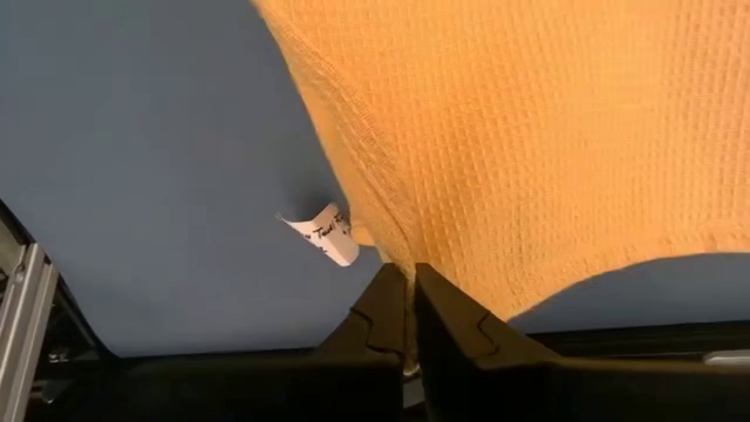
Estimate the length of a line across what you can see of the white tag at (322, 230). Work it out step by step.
Actual size: about 2.3 cm
Endpoints: (313, 243), (340, 208)
Size in pixels = sqrt((340 - 313)^2 + (243 - 208)^2) = 44 px
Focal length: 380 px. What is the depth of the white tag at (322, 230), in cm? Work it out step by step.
Distance from the camera = focal length * actual size / size in pixels = 380 * 2.3 / 44 = 19.9 cm
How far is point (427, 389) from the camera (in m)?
0.09
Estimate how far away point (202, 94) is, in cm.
19.0
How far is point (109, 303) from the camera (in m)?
0.27
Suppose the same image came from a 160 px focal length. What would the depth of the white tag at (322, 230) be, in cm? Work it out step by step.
Distance from the camera = focal length * actual size / size in pixels = 160 * 2.3 / 44 = 8.4 cm
